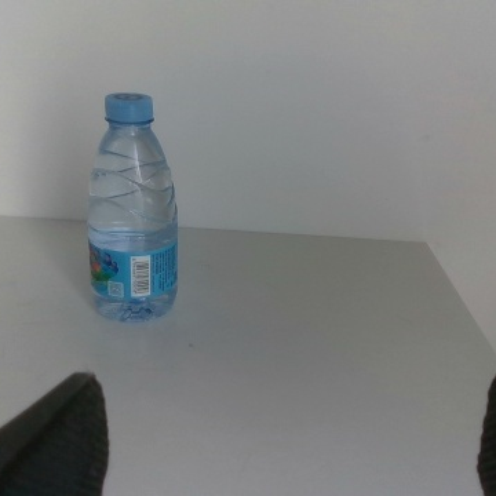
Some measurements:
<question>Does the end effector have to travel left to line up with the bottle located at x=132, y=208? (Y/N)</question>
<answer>Y</answer>
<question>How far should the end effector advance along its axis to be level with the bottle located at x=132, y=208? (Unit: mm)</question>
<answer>339 millimeters</answer>
